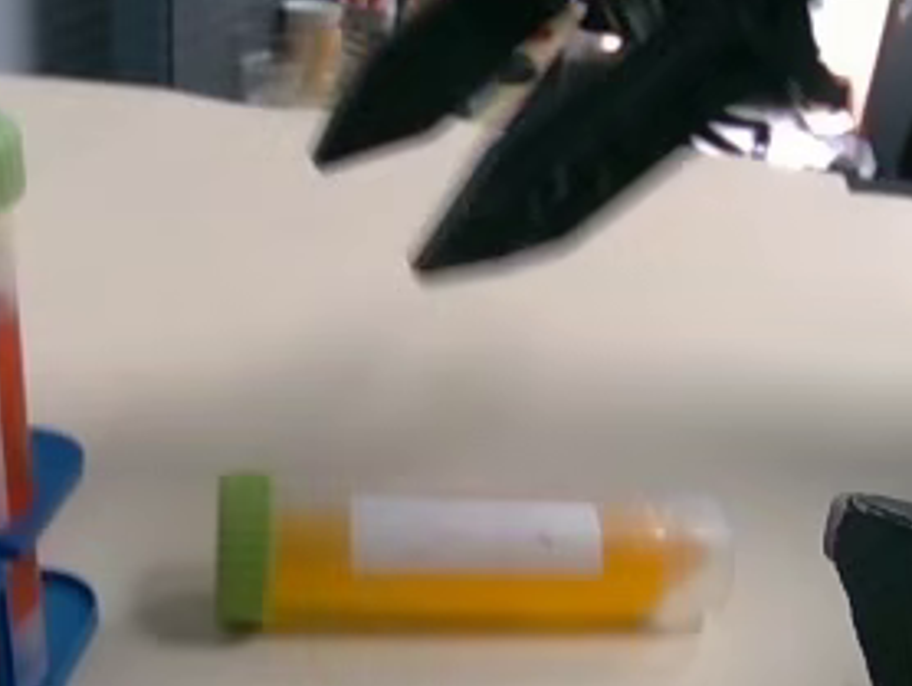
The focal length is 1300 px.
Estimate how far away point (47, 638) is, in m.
0.279
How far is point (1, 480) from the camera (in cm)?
24.0
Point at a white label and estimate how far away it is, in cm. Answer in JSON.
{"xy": [398, 536], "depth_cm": 28.2}
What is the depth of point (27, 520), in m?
0.247
